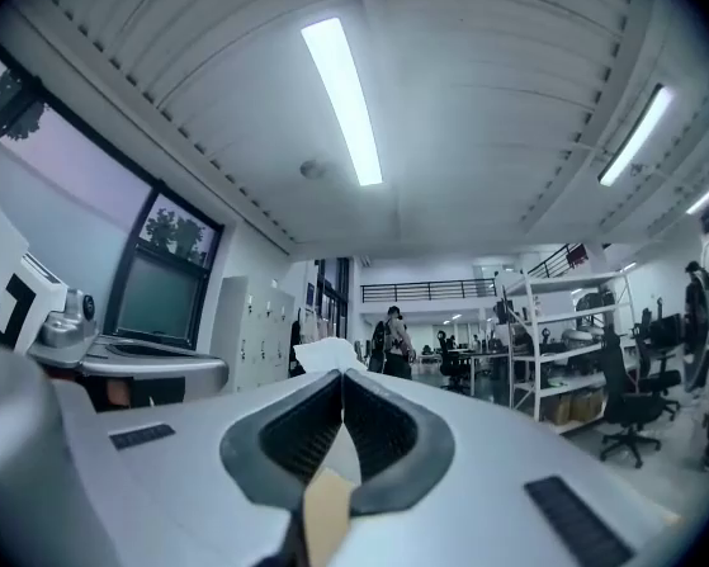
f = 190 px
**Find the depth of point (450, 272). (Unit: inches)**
204.4

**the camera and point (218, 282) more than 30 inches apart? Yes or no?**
Yes.

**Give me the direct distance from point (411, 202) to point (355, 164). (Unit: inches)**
40.6

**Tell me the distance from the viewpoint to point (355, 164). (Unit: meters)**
1.257

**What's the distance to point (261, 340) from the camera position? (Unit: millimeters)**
1795

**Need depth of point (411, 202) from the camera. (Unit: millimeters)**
2059

